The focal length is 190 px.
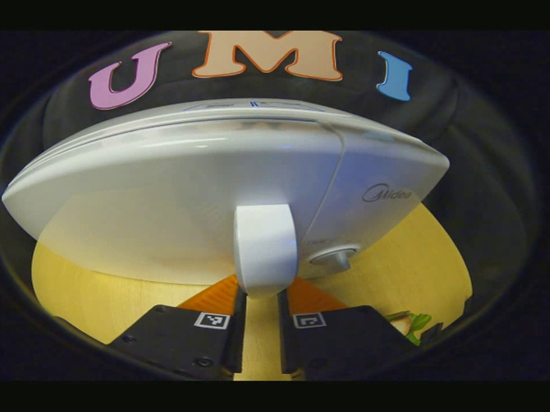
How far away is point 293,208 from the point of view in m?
0.094

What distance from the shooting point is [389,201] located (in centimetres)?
10.6

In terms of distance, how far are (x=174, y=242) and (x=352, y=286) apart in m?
0.268

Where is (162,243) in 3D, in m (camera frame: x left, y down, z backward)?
(0.077, 0.029, -0.106)

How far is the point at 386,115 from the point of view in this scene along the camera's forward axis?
0.375 metres

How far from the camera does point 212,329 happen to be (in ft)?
0.199

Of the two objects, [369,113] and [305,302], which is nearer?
[305,302]

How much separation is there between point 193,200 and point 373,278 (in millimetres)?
309

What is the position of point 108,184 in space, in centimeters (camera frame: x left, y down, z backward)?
(8.1, -1.3, -6.1)

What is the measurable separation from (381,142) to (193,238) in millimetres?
123

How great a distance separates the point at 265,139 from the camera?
64 millimetres

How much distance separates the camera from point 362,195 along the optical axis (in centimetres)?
9.7

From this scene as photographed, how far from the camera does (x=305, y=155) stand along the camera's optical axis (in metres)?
0.069

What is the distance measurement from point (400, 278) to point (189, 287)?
0.354 meters

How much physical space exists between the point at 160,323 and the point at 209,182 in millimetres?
80

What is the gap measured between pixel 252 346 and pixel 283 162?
0.246 meters

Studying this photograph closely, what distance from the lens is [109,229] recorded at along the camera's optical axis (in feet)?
0.290

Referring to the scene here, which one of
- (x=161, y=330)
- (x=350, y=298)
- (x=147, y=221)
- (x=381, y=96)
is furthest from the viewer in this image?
(x=381, y=96)

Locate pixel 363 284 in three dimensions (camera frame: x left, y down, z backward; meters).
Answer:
(-0.149, 0.145, -0.252)

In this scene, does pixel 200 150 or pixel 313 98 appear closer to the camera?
pixel 200 150

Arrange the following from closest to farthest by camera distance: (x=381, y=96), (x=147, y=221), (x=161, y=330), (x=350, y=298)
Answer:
(x=161, y=330) → (x=147, y=221) → (x=350, y=298) → (x=381, y=96)

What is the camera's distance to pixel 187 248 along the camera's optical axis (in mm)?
113
